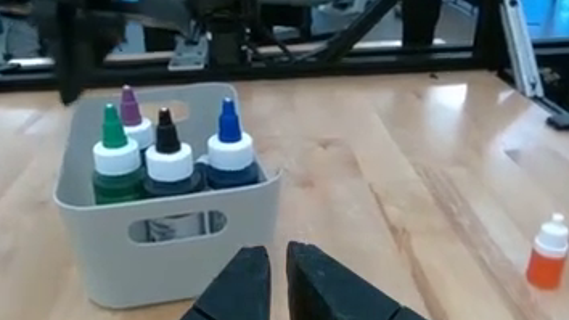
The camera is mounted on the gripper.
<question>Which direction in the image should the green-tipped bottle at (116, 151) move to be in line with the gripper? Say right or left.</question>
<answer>right</answer>
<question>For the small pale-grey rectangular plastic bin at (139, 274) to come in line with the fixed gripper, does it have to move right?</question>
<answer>yes</answer>
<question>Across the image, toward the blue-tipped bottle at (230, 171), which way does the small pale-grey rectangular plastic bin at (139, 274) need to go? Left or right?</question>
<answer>right</answer>
